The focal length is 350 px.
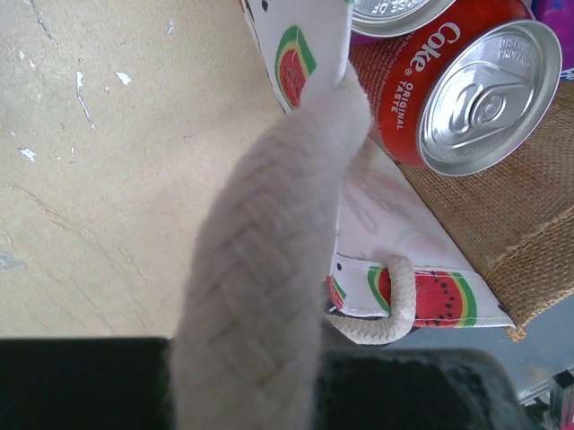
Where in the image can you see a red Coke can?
(448, 90)

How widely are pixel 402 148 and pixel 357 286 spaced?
0.059m

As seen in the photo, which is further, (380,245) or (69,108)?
(69,108)

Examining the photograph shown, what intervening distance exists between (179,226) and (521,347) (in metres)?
0.542

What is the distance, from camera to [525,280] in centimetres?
14.9

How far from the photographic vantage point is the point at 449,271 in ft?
0.531

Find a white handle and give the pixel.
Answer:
(269,260)

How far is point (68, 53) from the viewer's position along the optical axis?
6.88 inches

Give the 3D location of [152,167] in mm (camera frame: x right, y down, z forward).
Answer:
(-89, -32, 220)

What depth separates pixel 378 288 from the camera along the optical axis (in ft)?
0.483

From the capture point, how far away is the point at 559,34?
114 millimetres

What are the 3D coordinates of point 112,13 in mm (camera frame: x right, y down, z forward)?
(-88, -101, 170)

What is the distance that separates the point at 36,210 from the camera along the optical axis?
21.7cm

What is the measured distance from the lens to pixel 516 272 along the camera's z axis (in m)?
0.153

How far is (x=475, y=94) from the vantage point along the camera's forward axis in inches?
4.54

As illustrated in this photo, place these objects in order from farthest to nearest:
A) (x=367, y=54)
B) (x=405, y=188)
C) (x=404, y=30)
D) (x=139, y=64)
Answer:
(x=405, y=188)
(x=139, y=64)
(x=367, y=54)
(x=404, y=30)

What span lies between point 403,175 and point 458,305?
0.349ft

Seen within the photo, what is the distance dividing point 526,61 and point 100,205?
0.235 meters

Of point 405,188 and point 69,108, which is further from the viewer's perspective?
point 405,188
